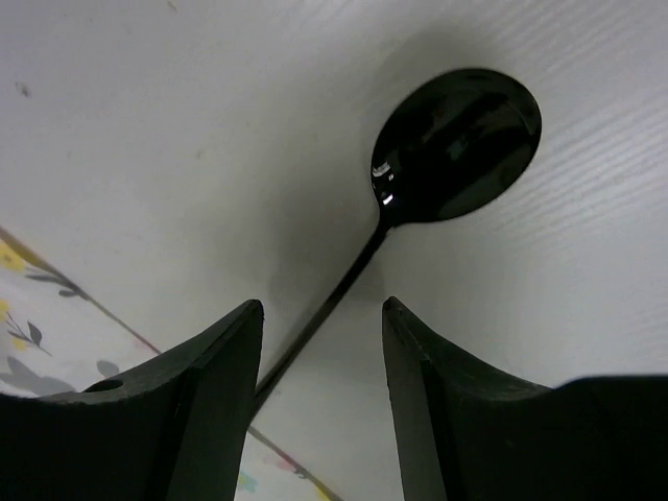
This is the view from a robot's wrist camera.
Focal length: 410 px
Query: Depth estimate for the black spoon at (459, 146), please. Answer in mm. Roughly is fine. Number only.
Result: 119
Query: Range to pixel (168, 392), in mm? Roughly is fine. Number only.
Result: 69
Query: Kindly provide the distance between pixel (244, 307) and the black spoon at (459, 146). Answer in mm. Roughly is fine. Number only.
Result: 83
